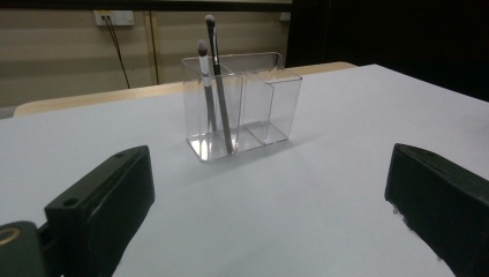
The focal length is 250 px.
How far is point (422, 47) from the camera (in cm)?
100.8
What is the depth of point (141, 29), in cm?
131.9
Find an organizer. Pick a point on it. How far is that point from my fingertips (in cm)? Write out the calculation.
Where the fingertips would meet: pixel (266, 155), depth: about 11.4 cm
Organizer: pixel (260, 85), depth: about 26.4 cm
Ahead = object depth - fingertip depth = 26.4 - 11.4 = 15.0 cm
Right of the fingertips: about 0.6 cm
Down from the fingertips: about -6.3 cm
Straight-line distance = sqrt(ahead^2 + right^2 + down^2) = sqrt(15.0^2 + 0.6^2 + (-6.3)^2) = 16.3 cm
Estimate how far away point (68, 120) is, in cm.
33.2
